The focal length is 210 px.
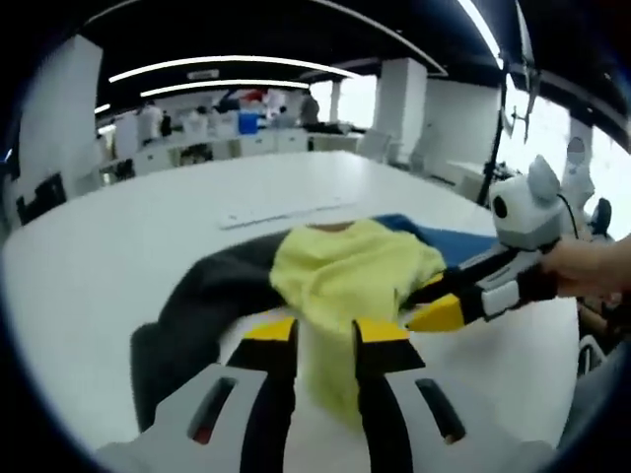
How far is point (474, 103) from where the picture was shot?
2830 mm

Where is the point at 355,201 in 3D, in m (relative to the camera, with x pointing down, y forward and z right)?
(-0.069, 0.465, 0.072)

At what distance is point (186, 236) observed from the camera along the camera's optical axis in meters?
0.285

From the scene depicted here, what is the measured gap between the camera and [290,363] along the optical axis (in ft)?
0.227

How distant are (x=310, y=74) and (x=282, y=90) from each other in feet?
3.111

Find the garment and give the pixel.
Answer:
[355,271]

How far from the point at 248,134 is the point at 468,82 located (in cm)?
446.1

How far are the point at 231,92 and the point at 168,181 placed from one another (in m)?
5.940

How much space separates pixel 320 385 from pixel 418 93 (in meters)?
4.747

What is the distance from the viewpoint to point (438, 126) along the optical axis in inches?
145.65

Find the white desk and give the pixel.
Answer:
(118, 236)

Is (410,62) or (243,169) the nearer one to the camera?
(243,169)

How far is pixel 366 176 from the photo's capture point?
2.221 feet

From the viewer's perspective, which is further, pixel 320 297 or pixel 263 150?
pixel 263 150

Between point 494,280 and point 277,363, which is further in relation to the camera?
point 494,280

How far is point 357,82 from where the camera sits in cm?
447.5

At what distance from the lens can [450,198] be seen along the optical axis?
592 mm

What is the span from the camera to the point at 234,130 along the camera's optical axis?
1.925 m

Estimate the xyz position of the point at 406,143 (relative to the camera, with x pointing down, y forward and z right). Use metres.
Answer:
(-1.773, 3.702, 1.664)
